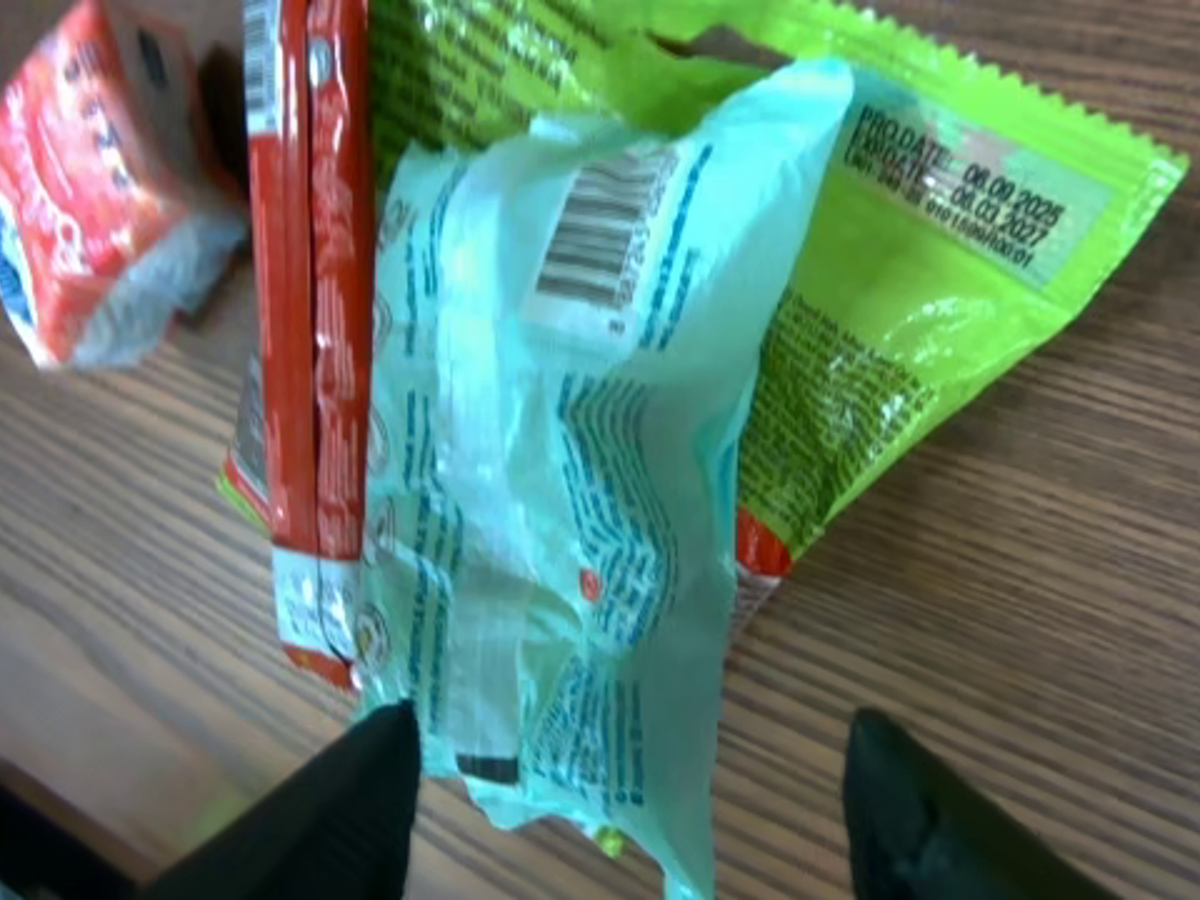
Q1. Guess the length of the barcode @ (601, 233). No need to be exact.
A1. 20 mm

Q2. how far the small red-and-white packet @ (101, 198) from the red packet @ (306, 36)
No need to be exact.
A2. 56 mm

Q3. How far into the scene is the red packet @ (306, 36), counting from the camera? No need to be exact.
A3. 148 mm

